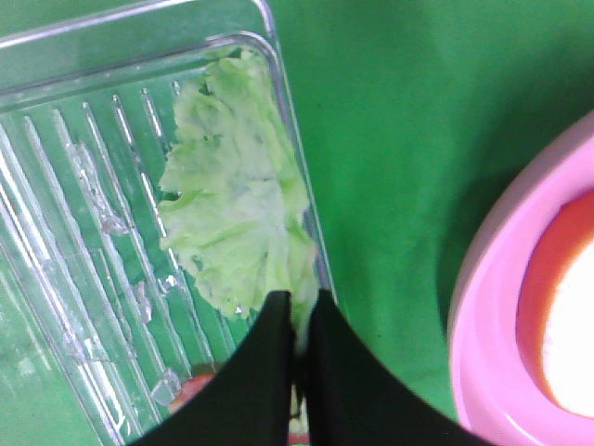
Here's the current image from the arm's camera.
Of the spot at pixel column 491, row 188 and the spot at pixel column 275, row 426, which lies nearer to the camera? The spot at pixel column 275, row 426.
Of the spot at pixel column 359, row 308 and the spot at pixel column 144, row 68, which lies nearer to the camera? The spot at pixel column 144, row 68.
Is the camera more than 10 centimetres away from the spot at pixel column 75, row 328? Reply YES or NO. YES.
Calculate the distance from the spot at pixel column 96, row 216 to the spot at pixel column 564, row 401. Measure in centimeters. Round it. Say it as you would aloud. Twenty centimetres.
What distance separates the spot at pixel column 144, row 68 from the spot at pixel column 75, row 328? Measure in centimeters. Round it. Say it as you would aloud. Twelve centimetres.
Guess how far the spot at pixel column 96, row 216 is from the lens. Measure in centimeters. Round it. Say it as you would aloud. Eighteen centimetres.
